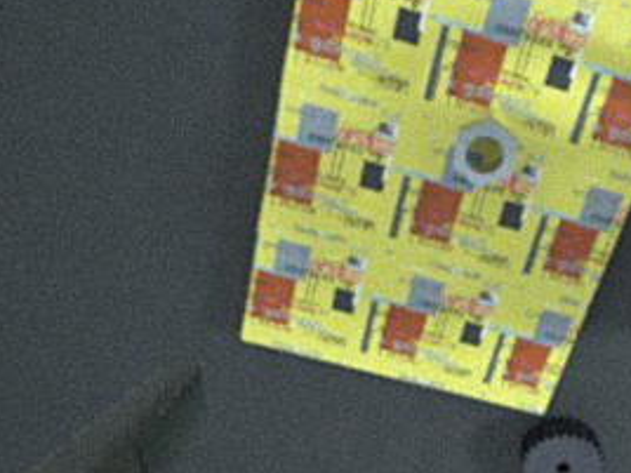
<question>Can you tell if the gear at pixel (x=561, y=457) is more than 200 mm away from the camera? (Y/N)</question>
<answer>Y</answer>
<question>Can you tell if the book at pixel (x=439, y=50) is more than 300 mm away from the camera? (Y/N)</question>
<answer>N</answer>
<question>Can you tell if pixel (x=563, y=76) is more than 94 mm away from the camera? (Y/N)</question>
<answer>Y</answer>
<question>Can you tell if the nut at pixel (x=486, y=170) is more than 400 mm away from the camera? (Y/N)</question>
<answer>N</answer>
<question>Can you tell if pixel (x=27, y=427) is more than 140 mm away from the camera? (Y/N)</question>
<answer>Y</answer>
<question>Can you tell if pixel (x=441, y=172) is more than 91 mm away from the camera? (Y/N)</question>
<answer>Y</answer>
